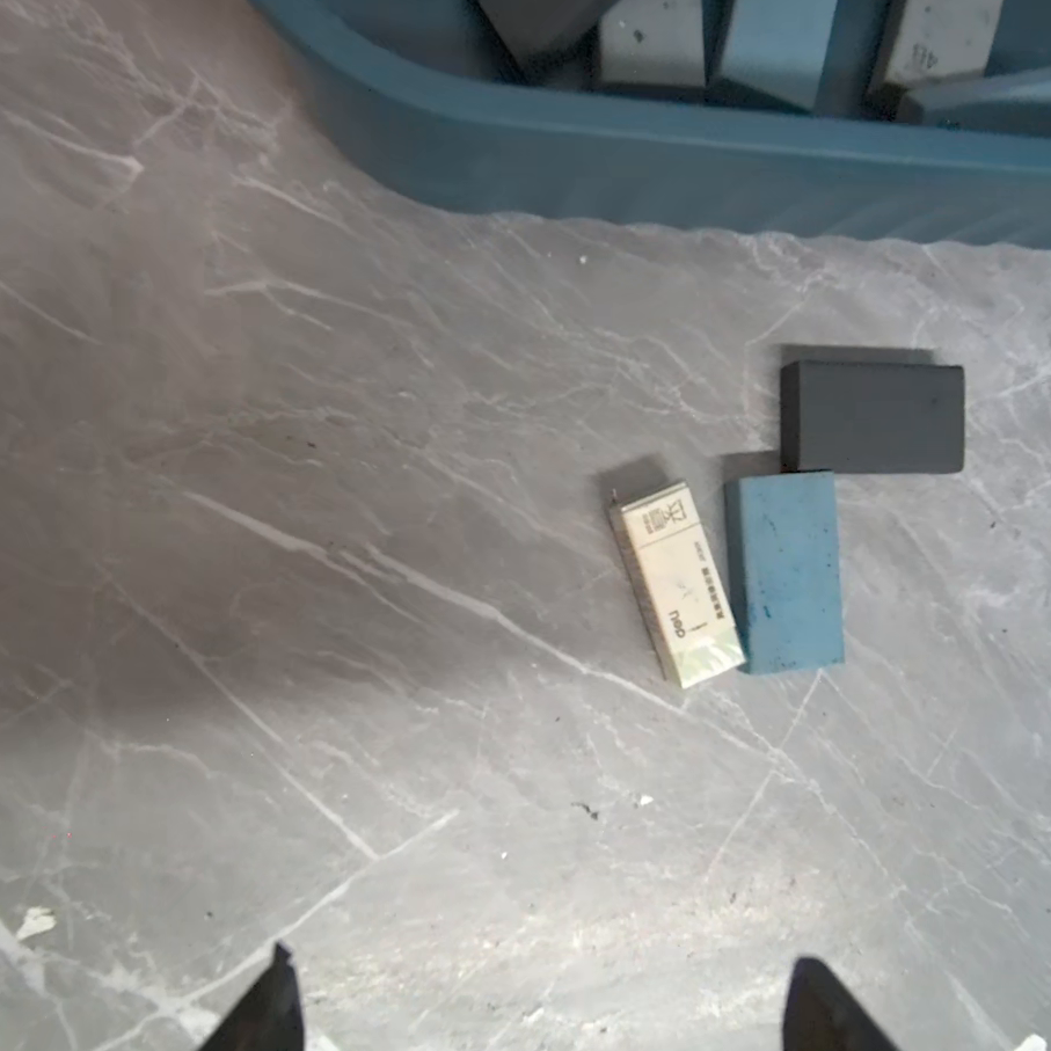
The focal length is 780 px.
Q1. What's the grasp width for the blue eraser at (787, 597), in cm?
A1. About 2.6 centimetres across.

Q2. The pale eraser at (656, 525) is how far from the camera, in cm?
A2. The pale eraser at (656, 525) sits about 17.6 centimetres away.

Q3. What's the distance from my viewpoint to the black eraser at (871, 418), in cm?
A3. Close to 18.8 centimetres.

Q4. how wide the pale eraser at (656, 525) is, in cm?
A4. Roughly 2.0 centimetres.

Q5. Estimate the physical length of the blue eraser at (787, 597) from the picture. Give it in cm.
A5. I'd guess 4.3 centimetres.

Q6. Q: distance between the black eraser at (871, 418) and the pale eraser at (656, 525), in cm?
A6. It's about 6.0 centimetres.

